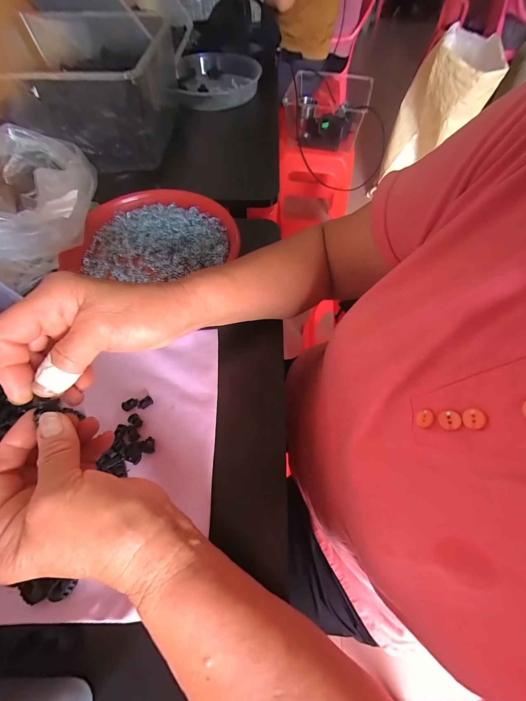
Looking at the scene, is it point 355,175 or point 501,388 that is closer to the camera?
point 501,388

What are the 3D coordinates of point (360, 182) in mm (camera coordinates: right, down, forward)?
(484, -835, 1348)

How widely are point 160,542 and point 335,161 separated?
132.7cm

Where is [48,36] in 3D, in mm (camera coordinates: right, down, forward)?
(-398, -583, 503)

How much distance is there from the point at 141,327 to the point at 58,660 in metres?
0.25

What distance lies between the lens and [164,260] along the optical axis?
37.6 centimetres

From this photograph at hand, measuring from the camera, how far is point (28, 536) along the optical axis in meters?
0.15

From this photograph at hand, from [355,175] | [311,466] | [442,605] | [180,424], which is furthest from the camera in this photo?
[355,175]

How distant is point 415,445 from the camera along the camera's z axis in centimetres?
18.2

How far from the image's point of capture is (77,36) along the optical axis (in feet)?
1.90

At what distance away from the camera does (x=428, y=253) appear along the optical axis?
0.20 meters

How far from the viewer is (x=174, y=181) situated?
3.037 ft

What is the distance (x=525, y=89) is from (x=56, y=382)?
35.4cm

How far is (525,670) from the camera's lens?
121mm

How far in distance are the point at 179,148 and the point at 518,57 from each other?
1446 millimetres

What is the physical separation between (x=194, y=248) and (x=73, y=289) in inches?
9.31

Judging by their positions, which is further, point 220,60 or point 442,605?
point 220,60

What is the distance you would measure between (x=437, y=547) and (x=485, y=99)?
1812mm

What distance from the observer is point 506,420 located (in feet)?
0.50

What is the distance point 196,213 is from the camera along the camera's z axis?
42.4 cm

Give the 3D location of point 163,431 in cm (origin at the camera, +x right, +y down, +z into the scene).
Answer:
(-10.2, 8.4, 27.9)

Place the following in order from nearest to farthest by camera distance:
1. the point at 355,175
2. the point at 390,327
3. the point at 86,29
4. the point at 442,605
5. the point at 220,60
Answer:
the point at 442,605 < the point at 390,327 < the point at 86,29 < the point at 220,60 < the point at 355,175

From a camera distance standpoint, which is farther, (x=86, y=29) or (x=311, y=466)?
(x=86, y=29)
